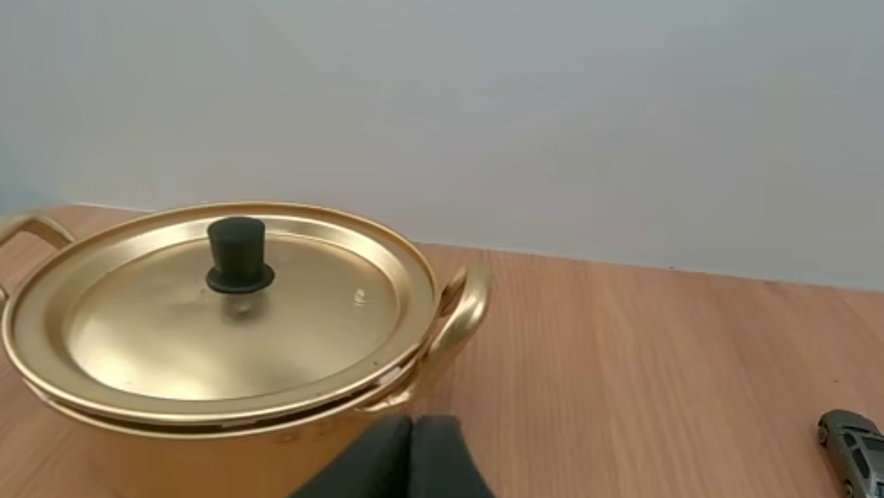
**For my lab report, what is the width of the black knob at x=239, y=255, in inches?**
0.8 in

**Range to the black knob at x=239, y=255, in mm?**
274 mm

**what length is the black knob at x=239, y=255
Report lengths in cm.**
3.0 cm

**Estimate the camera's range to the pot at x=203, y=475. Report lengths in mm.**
244 mm

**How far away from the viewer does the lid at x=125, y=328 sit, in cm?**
26.1 cm

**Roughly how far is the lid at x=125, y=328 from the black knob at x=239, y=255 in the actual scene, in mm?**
50 mm

